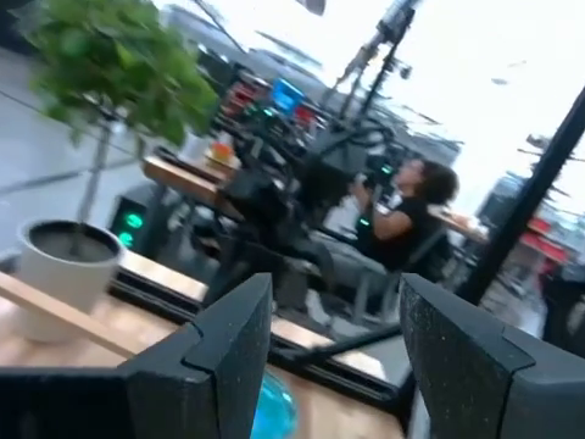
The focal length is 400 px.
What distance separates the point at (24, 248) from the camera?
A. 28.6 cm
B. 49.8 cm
B
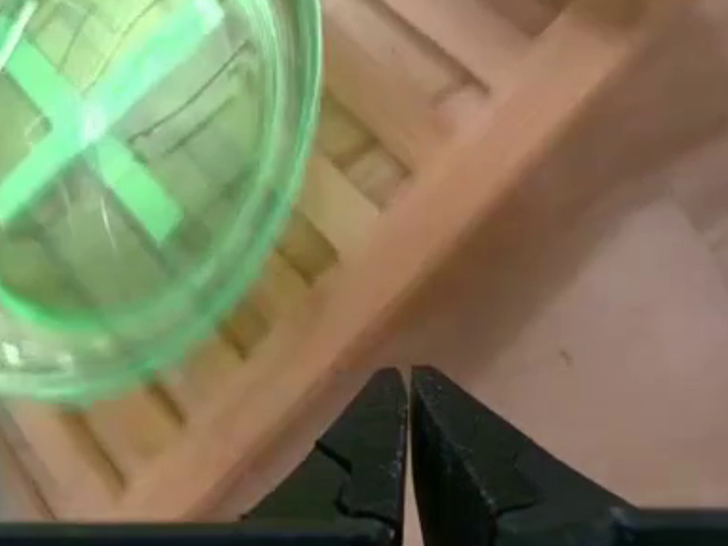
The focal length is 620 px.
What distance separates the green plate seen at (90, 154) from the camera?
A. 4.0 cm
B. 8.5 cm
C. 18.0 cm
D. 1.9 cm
C
